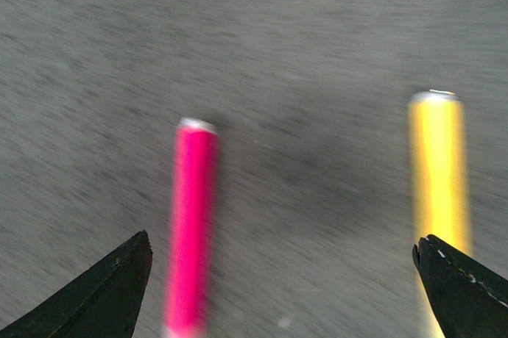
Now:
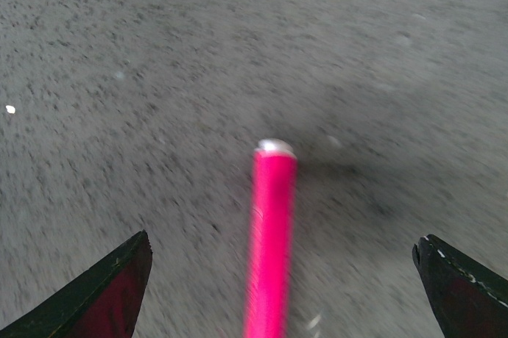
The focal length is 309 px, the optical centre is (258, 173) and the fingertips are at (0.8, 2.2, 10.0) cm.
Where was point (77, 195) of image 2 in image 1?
[20, 172]
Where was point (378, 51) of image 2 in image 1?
[290, 48]
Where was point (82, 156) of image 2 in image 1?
[24, 138]
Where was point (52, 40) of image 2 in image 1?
out of view
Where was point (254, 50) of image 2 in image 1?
[182, 45]
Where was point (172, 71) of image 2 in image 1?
[110, 62]
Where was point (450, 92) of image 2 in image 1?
[347, 82]
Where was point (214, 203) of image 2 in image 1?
[147, 177]
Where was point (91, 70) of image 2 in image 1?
[36, 61]
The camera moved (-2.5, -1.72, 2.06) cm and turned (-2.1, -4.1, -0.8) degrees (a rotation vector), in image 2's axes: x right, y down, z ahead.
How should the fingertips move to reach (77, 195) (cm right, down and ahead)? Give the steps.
Same point in image 1: (20, 172)
Lens distortion: small
Corrected for the turn = (20, 172) rotated by (2.1, 4.1, 0.8) degrees = (53, 158)
Disparity in y = 158 − 195 = -37 px
Pixels from centre = 158 − 173 = -15 px
Depth = (focal length × move down − pixels from centre × move ahead) / disparity = (309 × (-1.72) − (-15) × 2.06) / (-37) = (-531.48 − (-30.9)) / (-37) = -500.58 / (-37) = 13.5 cm
Right of the camera = (x − centre x) × depth / focal length = (77 − 258) × 13.5 / 309 = -7.9 cm
Down from the camera = (y − centre y) × depth / focal length = (195 − 173) × 13.5 / 309 = 1.0 cm
Offset = (right, down, depth) − fingertips = (-7.9, 1.0, 13.5) − (0.8, 2.2, 10.0) = (-8.7, -1.2, 3.5) cm
Between the fingers? no
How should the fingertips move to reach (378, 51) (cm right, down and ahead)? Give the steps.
Same point in image 1: (290, 48)
Lens distortion: small
Corrected for the turn = (290, 48) rotated by (2.1, 4.1, 0.8) degrees = (315, 34)
Disparity in x = 315 − 378 = -63 px
Pixels from centre = 315 − 258 = 57 px
Depth = (focal length × move right − pixels from centre × move ahead) / disparity = (309 × (-2.5) − 57 × 2.06) / (-63) = (-772.5 − 117.42) / (-63) = -889.92 / (-63) = 14.1 cm
Right of the camera = (x − centre x) × depth / focal length = (378 − 258) × 14.1 / 309 = 5.5 cm
Down from the camera = (y − centre y) × depth / focal length = (51 − 173) × 14.1 / 309 = -5.6 cm
Offset = (right, down, depth) − fingertips = (5.5, -5.6, 14.1) − (0.8, 2.2, 10.0) = (4.7, -7.8, 4.1) cm
Between the fingers? no
